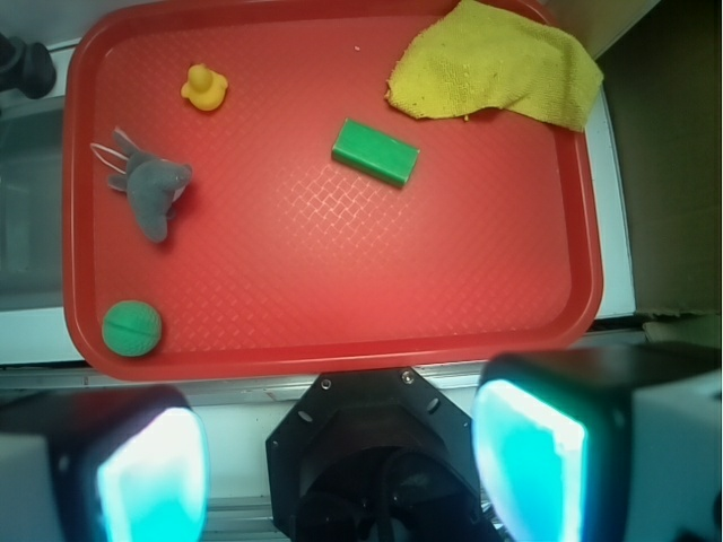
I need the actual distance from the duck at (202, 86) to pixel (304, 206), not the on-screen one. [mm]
~117mm
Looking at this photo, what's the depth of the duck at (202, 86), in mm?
~271mm
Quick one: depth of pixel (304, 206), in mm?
~286mm
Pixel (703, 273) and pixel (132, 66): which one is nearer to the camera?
pixel (703, 273)
